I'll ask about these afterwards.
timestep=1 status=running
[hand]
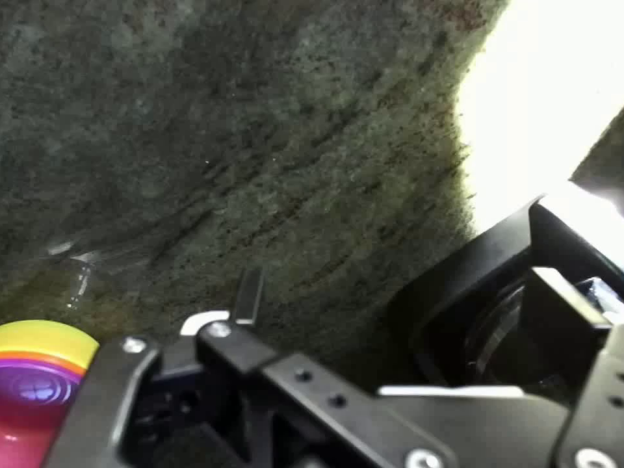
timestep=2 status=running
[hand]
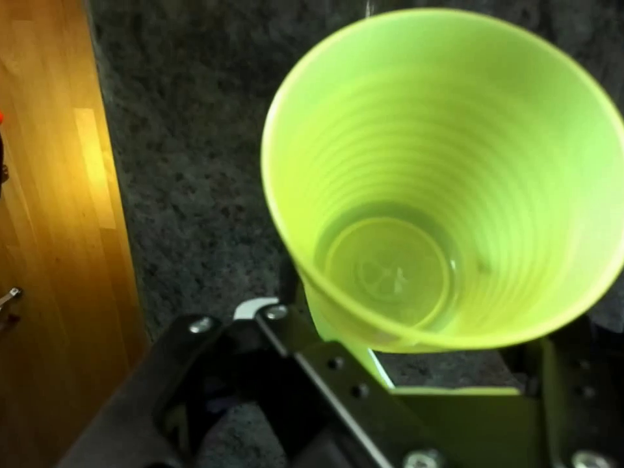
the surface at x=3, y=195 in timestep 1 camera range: 285 millimeters
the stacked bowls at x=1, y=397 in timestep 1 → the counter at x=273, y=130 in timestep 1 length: 270 millimeters
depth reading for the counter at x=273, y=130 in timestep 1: 304 millimeters
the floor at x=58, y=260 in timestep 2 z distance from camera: 1406 millimeters
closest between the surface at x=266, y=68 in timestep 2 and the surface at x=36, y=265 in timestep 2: the surface at x=266, y=68 in timestep 2
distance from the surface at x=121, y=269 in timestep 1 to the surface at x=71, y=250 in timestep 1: 34 millimeters
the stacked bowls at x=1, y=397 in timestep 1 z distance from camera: 335 millimeters
